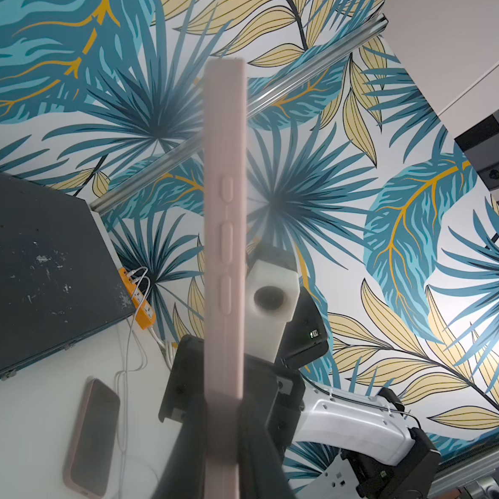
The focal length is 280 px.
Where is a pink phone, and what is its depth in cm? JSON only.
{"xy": [90, 447], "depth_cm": 41.8}
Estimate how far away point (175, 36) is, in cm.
49.9
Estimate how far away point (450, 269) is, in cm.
71.5
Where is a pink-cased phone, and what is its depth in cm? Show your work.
Location: (223, 258)
Edges: (205, 278), (244, 278)
Span in the image = 244 − 205 = 39 px
Actual span ≈ 1.1 cm
Distance from the camera = focal length × actual span ÷ span in the image = 280 × 1.1 ÷ 39 = 7.9 cm
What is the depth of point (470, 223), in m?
0.712
